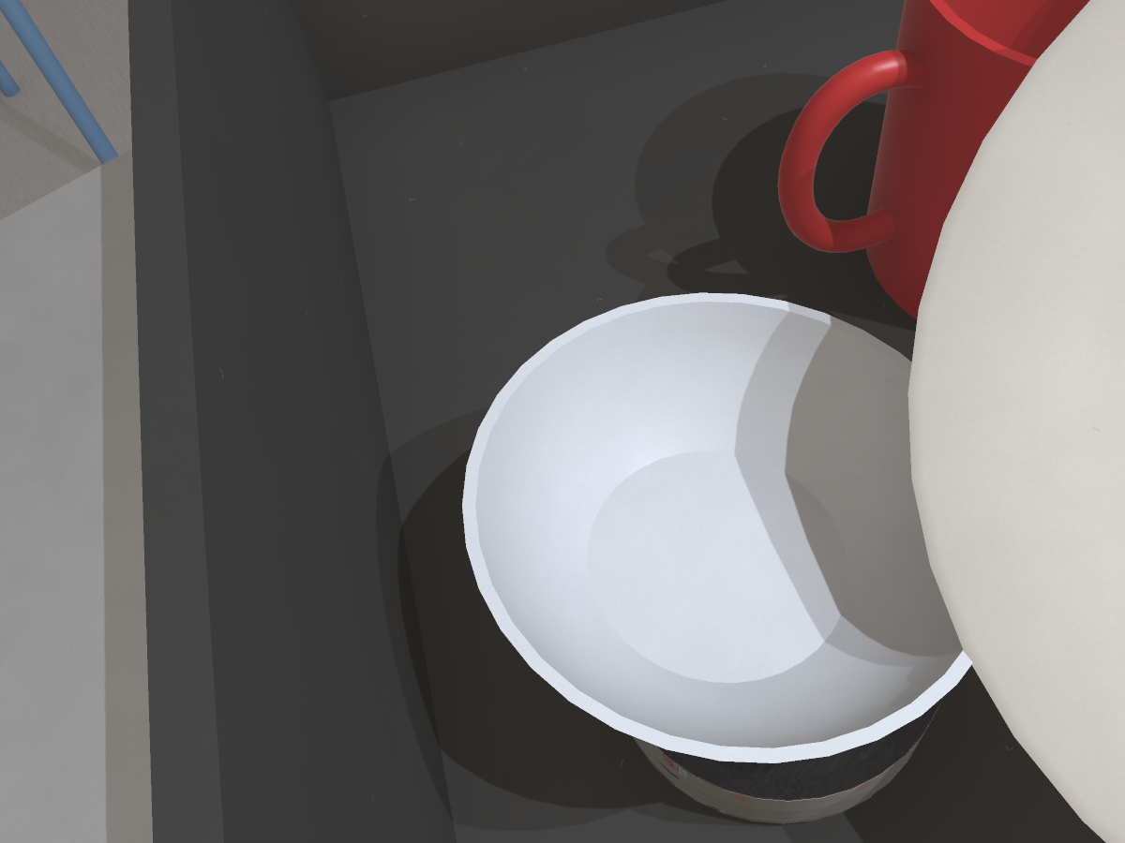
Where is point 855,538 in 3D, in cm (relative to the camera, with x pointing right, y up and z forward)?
(7.3, -2.9, 27.7)

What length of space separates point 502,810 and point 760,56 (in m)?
0.293

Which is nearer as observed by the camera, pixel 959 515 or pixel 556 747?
pixel 959 515

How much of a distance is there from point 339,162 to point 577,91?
0.095 m

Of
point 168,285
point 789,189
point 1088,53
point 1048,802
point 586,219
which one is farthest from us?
point 586,219

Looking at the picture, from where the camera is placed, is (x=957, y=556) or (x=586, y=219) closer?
(x=957, y=556)

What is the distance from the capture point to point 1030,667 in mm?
222

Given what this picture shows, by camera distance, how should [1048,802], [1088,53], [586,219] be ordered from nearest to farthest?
[1088,53] < [1048,802] < [586,219]

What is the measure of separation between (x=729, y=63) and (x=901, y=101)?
0.431 ft

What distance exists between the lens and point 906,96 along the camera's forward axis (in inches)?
11.97

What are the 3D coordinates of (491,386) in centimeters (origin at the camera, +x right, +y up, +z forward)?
(-2.3, 1.1, 36.2)

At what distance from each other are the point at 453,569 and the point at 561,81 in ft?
0.679

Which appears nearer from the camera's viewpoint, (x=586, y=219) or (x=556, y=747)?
(x=556, y=747)

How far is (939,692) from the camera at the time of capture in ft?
0.732

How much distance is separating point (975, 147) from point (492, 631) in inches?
7.31

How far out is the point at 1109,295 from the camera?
229 mm

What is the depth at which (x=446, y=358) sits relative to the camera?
0.370 m

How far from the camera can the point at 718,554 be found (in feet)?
0.905

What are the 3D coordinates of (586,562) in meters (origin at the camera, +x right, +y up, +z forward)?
(0.006, -0.035, 0.274)

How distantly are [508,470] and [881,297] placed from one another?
0.526ft

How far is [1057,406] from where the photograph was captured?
0.761 feet

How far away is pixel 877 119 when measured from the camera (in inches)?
15.86

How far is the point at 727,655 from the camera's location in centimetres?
26.0
